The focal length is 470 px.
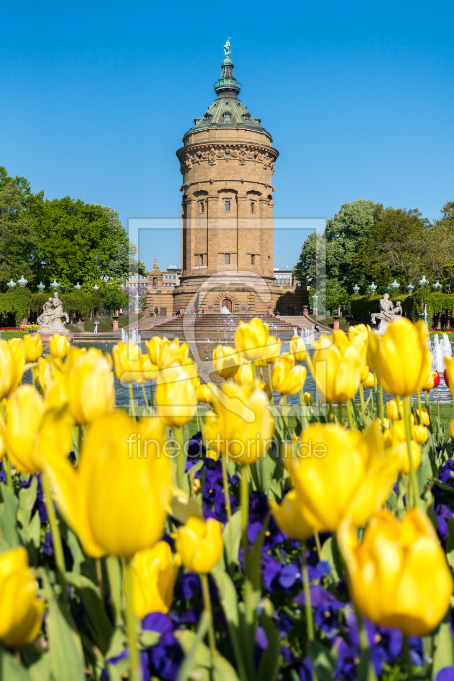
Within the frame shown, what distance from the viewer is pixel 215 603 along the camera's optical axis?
1.32 meters

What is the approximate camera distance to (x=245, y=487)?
3.70 ft

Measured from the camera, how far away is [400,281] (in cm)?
3900

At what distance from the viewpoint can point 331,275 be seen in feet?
160

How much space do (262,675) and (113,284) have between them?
43.3 meters

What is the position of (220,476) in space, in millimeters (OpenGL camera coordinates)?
(-32, -640, -2221)

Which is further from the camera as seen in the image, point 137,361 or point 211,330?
point 211,330

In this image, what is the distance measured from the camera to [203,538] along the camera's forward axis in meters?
1.01

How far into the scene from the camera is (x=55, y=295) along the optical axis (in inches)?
860

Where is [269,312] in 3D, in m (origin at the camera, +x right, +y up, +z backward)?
(3.68, 2.41, -40.88)

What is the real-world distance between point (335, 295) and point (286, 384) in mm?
45871

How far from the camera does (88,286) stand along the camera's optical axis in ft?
134

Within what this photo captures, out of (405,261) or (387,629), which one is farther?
(405,261)

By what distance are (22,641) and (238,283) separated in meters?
41.1

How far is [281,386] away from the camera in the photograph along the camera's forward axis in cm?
198

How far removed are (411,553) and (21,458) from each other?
81 cm

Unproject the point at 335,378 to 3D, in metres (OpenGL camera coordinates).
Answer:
(0.32, -0.11, -1.41)

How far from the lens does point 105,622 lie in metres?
1.11

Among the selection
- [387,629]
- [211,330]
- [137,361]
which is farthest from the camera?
[211,330]

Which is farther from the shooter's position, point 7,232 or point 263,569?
point 7,232

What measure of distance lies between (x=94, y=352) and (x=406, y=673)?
1.08m

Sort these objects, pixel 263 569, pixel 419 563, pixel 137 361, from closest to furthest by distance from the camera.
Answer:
pixel 419 563 → pixel 263 569 → pixel 137 361

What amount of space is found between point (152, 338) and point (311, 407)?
111 cm
